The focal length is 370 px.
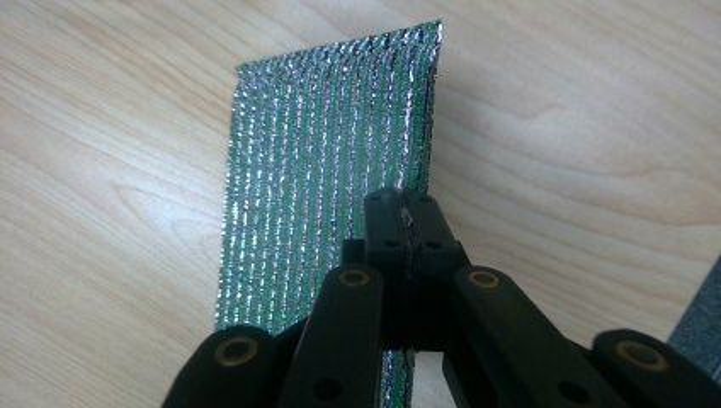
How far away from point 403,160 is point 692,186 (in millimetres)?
134

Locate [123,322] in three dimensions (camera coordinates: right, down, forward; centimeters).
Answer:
(-10.8, 5.4, 16.8)

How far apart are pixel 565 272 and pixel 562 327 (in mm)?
24

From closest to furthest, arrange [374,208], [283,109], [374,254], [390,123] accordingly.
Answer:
[374,254] → [374,208] → [390,123] → [283,109]

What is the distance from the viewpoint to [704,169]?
158mm

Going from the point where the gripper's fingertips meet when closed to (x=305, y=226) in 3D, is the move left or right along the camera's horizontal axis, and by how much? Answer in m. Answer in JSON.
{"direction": "left", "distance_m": 0.030}

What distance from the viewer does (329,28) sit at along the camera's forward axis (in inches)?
6.39

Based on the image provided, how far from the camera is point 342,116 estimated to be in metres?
0.136

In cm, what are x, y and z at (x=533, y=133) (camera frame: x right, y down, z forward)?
(7.5, -3.1, 16.0)

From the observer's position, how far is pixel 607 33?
15.8 centimetres

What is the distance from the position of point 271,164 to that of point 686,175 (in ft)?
0.584

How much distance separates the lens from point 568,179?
0.160 m

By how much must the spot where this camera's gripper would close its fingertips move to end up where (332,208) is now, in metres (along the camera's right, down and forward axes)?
(-0.019, -0.005, 0.028)

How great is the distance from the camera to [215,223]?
0.166m

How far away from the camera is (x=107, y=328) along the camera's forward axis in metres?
0.168

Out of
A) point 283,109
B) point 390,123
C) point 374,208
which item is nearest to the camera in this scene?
point 374,208

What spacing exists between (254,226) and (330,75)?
0.071 metres

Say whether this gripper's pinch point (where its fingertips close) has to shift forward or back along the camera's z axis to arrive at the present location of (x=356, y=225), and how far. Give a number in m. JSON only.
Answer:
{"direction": "forward", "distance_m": 0.021}

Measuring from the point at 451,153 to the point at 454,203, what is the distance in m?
0.022

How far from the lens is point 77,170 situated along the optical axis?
168 millimetres

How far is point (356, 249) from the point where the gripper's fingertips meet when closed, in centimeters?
2.3

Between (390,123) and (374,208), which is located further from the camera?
(390,123)

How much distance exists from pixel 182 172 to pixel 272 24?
0.254ft

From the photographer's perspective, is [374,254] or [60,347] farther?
[60,347]

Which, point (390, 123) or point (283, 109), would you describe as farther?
point (283, 109)

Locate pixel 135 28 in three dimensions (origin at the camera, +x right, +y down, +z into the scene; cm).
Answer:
(-10.1, -7.9, 16.5)

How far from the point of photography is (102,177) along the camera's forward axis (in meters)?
0.167
